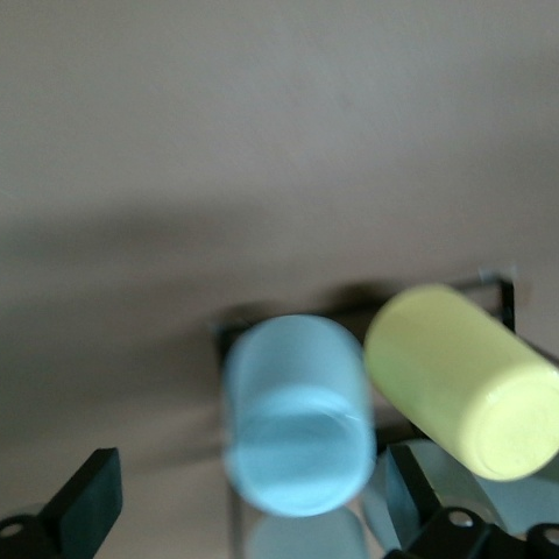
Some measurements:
fingertips to the light blue cup at column 299, row 454, forward component along the approach axis only? I need it in meters. Answer in a sentence.
Depth-wise, along the approach, the light blue cup at column 299, row 454 lies in front of the fingers by 0.013 meters.
Estimate the left/right move needed to align the gripper with the light blue cup at column 299, row 454. I need it in meters. Answer in a sentence.
The TCP must translate sideways to align with the light blue cup at column 299, row 454, by 0.016 meters to the right.
